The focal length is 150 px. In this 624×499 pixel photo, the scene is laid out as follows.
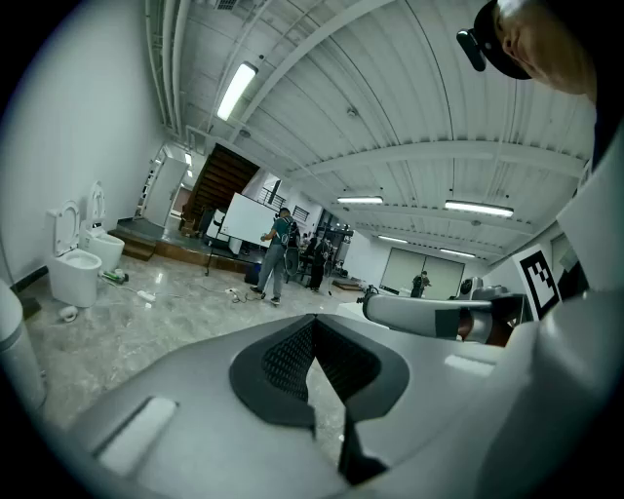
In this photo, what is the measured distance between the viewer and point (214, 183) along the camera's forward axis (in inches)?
142.40

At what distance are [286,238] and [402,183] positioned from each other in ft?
7.94

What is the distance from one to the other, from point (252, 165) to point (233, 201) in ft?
5.03

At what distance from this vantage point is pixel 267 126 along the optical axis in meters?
2.06

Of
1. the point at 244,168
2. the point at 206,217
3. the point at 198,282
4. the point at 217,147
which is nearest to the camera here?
the point at 198,282

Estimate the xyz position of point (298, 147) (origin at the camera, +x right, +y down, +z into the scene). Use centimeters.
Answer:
(-31.1, -186.8, 250.2)

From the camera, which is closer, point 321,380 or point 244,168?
point 321,380

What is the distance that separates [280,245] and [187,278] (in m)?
1.64

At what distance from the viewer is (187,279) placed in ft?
6.10

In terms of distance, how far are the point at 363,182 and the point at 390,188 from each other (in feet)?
1.98

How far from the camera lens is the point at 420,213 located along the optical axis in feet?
9.60

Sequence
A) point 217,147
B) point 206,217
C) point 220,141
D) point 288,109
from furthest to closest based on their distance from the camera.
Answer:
point 206,217
point 217,147
point 220,141
point 288,109

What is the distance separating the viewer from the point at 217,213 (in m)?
3.43

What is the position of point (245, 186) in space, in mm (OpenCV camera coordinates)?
(-2118, -1768, 4029)

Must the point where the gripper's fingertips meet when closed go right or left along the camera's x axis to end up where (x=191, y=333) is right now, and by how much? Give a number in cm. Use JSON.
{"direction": "left", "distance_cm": 113.7}

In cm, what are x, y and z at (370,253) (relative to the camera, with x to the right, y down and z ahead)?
(230.3, 37.7, 580.4)

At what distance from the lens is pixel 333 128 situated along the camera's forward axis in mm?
1805

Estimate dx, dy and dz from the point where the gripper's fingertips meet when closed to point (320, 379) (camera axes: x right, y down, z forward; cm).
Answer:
(4.0, 118.7, 95.1)

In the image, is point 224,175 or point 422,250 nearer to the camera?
point 224,175

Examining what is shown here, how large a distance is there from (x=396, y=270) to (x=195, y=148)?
319.14 inches

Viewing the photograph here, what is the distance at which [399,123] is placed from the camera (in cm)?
132.8

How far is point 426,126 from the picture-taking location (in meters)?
1.18

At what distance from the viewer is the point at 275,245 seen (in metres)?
2.40

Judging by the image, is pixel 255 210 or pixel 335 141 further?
pixel 255 210

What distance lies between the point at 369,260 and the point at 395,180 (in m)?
3.86

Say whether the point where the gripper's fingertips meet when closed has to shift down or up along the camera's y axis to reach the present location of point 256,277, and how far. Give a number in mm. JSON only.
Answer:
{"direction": "down", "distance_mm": 632}

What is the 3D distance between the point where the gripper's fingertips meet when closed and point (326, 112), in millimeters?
2326
